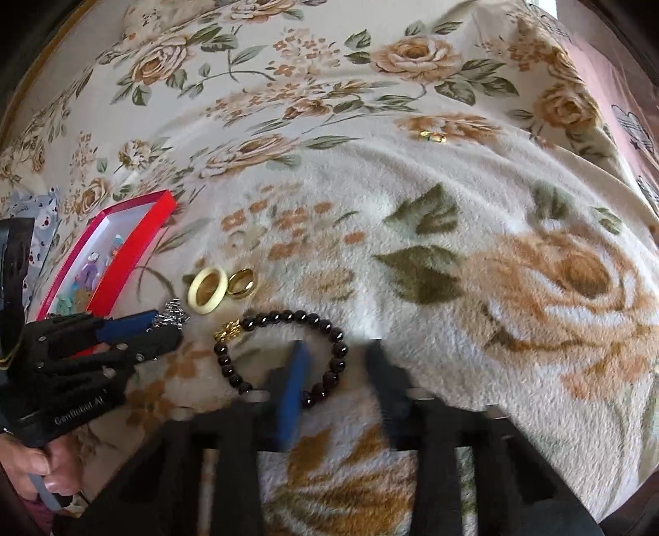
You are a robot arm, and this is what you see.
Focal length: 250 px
[request] farther from camera: point [189, 271] or point [527, 137]?
A) point [189, 271]
B) point [527, 137]
[reply] B)
[request] distance camera point [512, 113]
A) 0.175 metres
B) 0.282 metres
[reply] B)
[request] Estimate how far from the lens point [518, 338] is.
A) 0.038 metres
B) 0.060 metres
C) 0.094 metres
[reply] C)
[request] Estimate how far point [471, 98] lies from point [512, 113] in the physical scene.
A) 0.118 metres
B) 0.036 metres
C) 0.053 metres
D) 0.079 metres
[reply] D)
[request] How far back from the lens is point [328, 90]?
A) 0.226 metres
B) 0.380 metres
[reply] B)
[request] Is point [241, 222] nearer to the point the photo was taken from than point [471, 98]?
A) Yes
B) No
[reply] A)
[request] In three-dimensional space, how far apart are point [518, 338] and point [527, 137]?
A) 1.195 metres
B) 0.500 metres
C) 0.324 metres
D) 0.773 metres
[reply] C)
[request] For the log: distance between point [241, 222] and point [328, 90]?
A) 0.727 metres
B) 0.186 metres
C) 0.367 metres
D) 1.440 metres
[reply] C)
